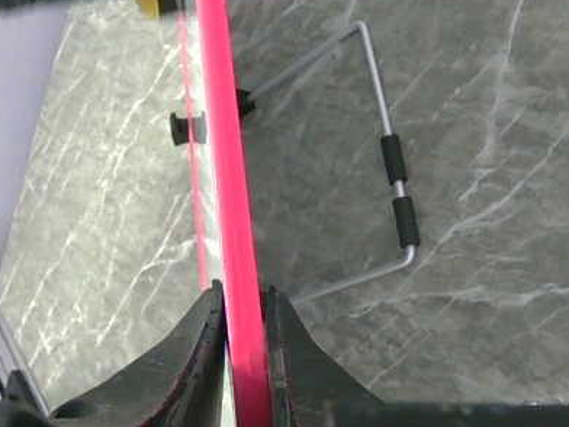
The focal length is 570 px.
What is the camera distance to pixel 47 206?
2.189ft

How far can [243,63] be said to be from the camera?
1.390ft

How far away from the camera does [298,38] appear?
0.384m

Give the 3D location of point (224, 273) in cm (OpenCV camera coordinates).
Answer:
(-1.3, 1.2, 11.7)

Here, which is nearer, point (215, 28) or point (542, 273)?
point (215, 28)

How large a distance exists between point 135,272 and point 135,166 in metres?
0.098

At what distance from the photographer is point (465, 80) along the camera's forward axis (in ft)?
0.951

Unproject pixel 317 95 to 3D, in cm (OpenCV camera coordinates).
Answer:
(2.0, -7.5, 36.4)

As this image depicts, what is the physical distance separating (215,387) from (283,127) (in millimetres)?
286

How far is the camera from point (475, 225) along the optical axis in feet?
0.905

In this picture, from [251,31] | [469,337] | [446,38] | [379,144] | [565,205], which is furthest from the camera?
[251,31]

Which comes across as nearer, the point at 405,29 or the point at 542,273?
the point at 542,273

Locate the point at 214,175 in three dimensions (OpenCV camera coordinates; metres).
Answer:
(-0.015, -0.008, 0.124)

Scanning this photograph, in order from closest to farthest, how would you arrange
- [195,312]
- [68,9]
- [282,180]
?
[195,312] < [282,180] < [68,9]

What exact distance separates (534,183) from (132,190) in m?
0.362

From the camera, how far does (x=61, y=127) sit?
26.02 inches

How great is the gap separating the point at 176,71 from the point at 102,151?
0.138 metres

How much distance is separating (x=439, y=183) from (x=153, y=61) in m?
0.328

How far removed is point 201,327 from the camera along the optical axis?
0.114 metres

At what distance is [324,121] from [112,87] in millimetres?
304

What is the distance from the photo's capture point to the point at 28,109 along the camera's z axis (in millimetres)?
739

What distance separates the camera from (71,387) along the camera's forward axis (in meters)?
0.562

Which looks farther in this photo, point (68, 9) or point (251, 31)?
point (68, 9)
